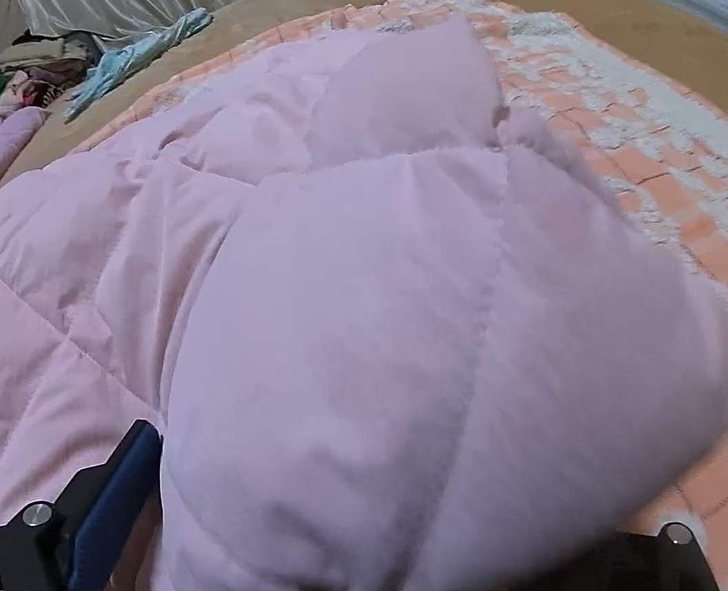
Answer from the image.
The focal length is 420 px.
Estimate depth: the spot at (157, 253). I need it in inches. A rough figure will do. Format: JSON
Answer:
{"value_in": 5}
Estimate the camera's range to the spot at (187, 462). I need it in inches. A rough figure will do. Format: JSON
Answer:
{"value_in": 3}
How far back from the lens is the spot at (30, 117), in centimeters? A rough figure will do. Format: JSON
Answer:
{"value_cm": 104}
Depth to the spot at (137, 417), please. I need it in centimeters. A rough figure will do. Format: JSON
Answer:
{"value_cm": 10}
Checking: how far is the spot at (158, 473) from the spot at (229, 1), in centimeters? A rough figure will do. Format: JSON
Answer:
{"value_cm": 281}
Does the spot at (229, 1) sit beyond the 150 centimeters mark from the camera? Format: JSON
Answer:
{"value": true}
